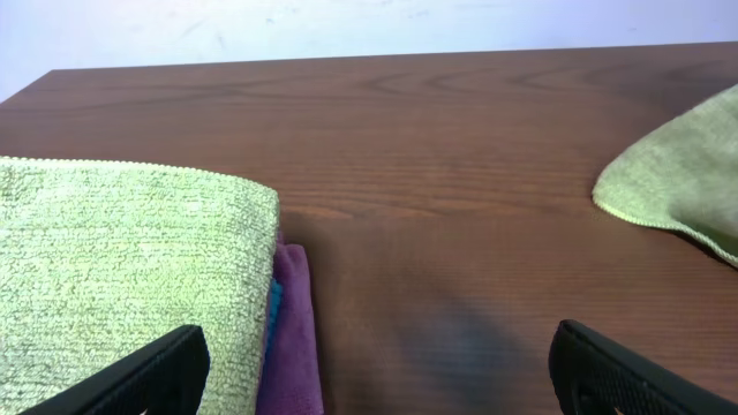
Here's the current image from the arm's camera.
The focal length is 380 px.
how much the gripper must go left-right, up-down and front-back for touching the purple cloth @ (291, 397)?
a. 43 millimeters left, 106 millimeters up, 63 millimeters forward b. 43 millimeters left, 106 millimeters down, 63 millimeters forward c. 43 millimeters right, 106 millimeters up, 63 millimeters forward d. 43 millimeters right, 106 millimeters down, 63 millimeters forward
b
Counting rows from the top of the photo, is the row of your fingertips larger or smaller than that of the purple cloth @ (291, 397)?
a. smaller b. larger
a
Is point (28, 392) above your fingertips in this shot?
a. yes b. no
b
